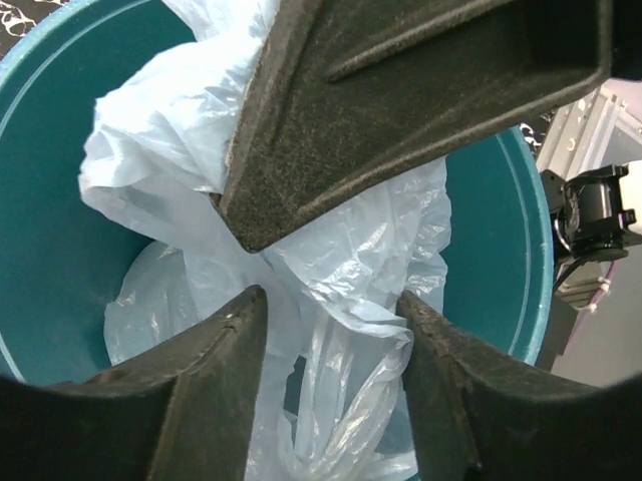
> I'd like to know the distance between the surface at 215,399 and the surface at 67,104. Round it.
~17 cm.
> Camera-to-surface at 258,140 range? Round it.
~8 cm.
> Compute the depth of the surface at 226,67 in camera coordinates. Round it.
~9 cm.
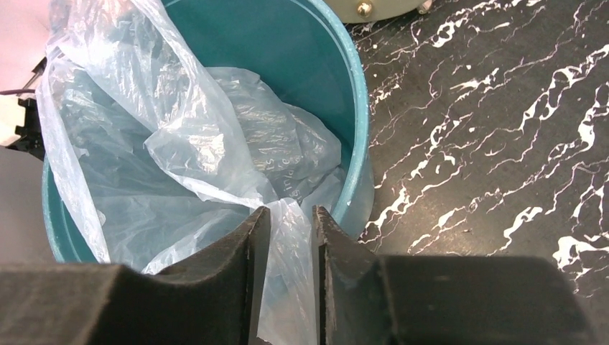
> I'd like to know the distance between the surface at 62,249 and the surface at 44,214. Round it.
~3 cm.
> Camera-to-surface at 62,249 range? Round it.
~21 cm.
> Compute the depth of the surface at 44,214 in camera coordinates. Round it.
~22 cm.
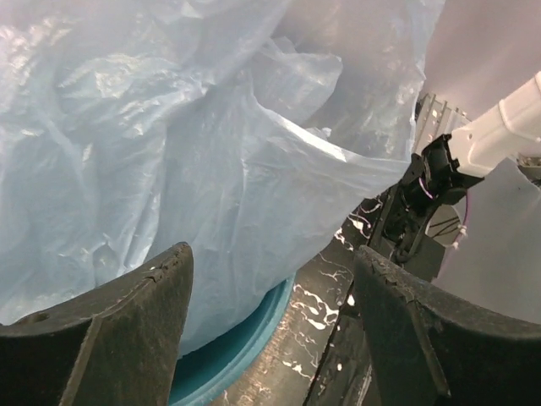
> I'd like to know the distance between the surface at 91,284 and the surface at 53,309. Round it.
~13 cm.
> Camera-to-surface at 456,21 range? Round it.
~65 cm.
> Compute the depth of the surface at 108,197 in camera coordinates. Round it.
~19 cm.
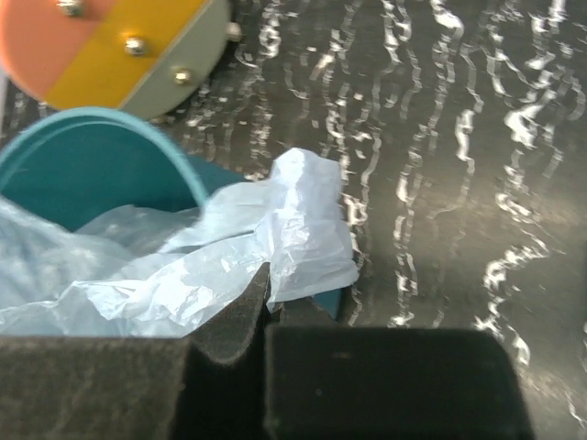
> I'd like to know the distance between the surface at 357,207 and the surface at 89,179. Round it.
~27 cm.
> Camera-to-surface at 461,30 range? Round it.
~42 cm.
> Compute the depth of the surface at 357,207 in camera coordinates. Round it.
~45 cm.
